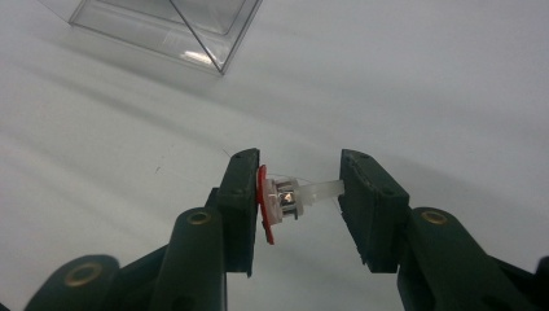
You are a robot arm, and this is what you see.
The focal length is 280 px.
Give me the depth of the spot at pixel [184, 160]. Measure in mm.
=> Its depth is about 185 millimeters.
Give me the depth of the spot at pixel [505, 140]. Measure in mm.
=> Its depth is about 149 millimeters.
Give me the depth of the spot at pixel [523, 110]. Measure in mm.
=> Its depth is about 151 millimeters.
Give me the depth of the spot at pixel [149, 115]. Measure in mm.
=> Its depth is about 199 millimeters.
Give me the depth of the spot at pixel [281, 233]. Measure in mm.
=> Its depth is about 160 millimeters.
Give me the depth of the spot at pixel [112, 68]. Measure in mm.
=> Its depth is about 218 millimeters.
